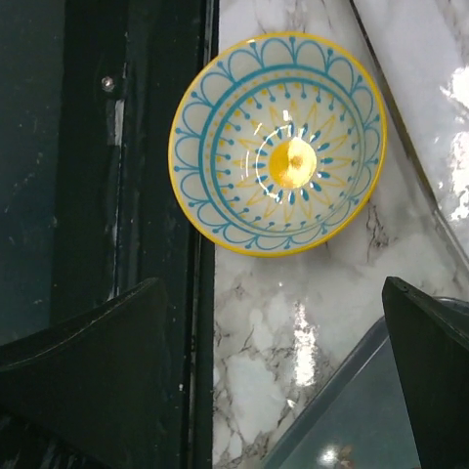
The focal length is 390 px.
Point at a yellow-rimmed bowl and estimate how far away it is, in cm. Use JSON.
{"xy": [279, 131], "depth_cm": 25.0}
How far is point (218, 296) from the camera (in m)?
0.269
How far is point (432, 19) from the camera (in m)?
0.233
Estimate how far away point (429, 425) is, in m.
0.100
